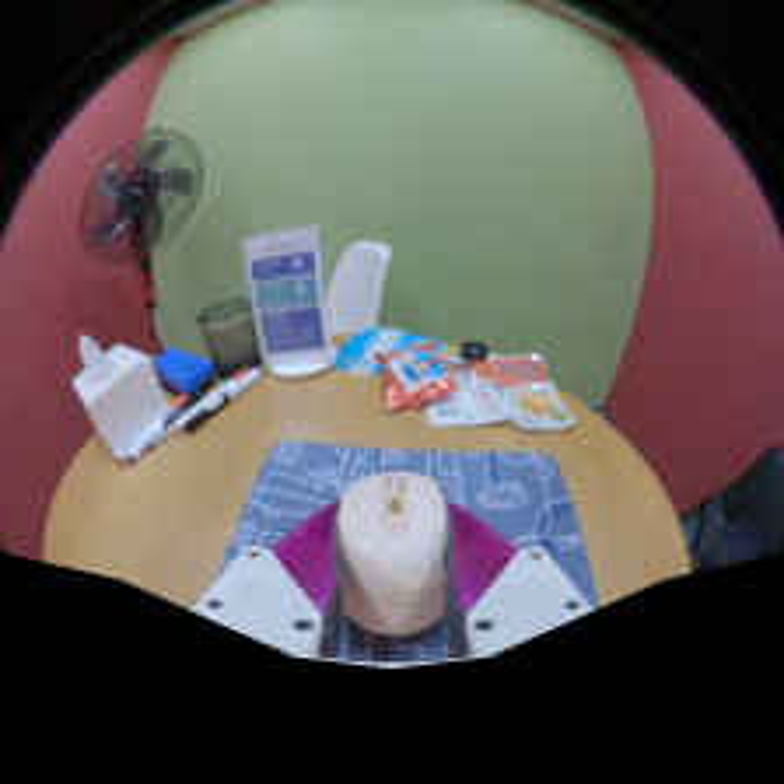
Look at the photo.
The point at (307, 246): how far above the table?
It's 6.9 in up.
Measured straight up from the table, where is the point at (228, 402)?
Its height is 0.0 in.
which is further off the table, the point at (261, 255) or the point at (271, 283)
It's the point at (261, 255).
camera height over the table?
The camera is at 9.1 in.
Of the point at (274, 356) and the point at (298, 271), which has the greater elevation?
The point at (298, 271) is higher.
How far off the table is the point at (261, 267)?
Its height is 6.0 in.
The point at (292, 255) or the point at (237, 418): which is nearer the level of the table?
It's the point at (237, 418).
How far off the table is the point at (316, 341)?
Its height is 1.8 in.
